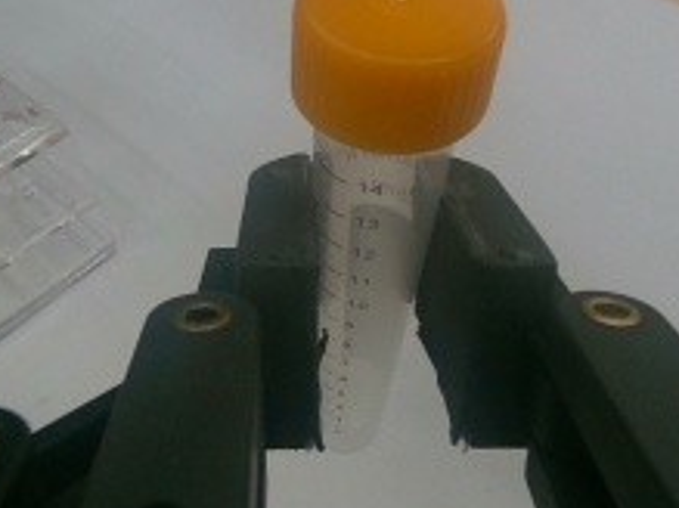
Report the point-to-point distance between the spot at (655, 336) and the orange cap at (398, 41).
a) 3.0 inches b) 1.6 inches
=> b) 1.6 inches
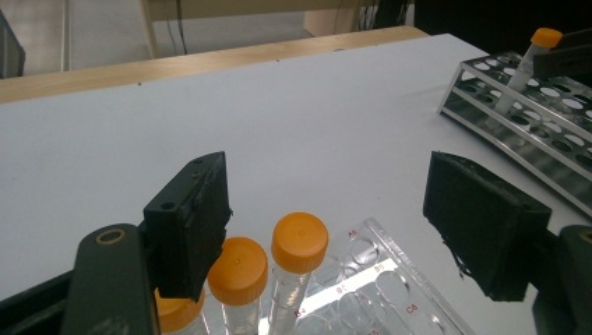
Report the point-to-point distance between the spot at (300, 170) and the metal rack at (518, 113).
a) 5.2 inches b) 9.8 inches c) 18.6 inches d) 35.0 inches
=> b) 9.8 inches
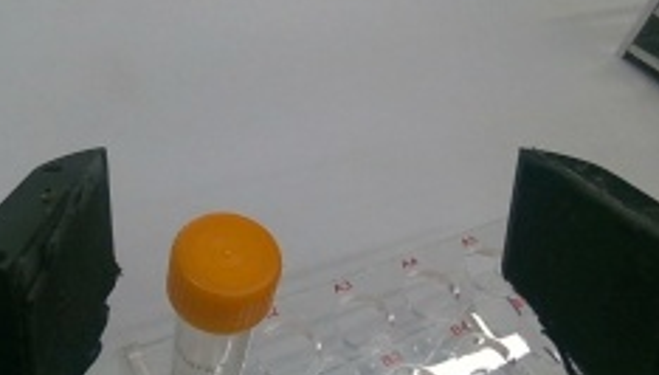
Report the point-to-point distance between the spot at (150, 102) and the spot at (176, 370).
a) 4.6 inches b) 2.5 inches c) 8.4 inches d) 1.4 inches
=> c) 8.4 inches
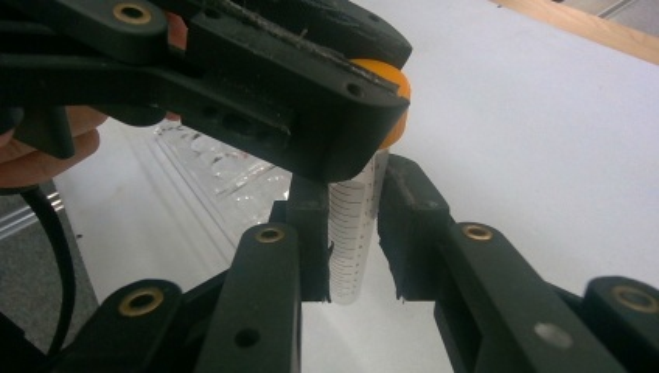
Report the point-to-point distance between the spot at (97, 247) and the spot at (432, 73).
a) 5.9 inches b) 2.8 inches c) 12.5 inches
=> c) 12.5 inches
